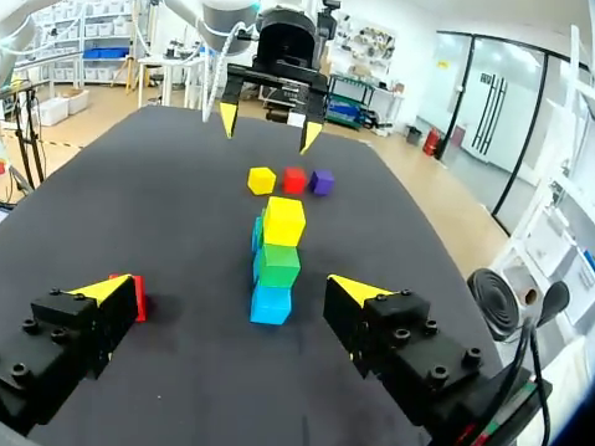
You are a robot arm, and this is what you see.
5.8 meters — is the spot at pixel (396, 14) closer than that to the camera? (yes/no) Yes
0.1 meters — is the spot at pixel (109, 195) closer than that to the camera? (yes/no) No
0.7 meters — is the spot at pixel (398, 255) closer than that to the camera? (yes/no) Yes
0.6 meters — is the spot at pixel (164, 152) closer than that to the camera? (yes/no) Yes
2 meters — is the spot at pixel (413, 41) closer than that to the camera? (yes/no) No
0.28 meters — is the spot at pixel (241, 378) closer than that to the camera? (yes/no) Yes
